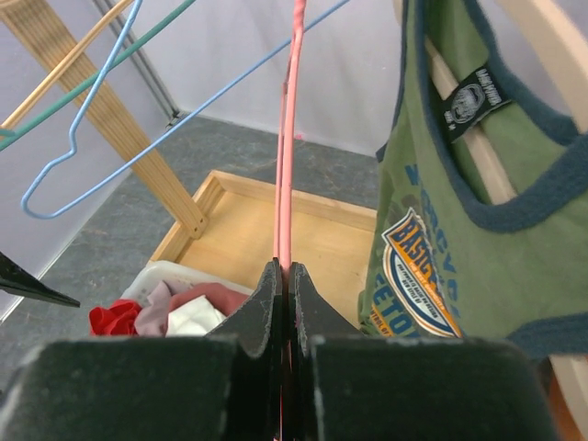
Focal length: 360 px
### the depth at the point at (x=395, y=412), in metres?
about 0.030 metres

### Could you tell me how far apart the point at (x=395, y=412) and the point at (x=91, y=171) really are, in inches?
about 38.7 inches

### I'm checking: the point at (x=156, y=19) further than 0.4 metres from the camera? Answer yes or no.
yes

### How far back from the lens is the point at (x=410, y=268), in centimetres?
about 47.6 centimetres

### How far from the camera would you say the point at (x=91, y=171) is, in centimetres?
about 86.6 centimetres

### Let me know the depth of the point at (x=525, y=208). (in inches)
about 6.6 inches

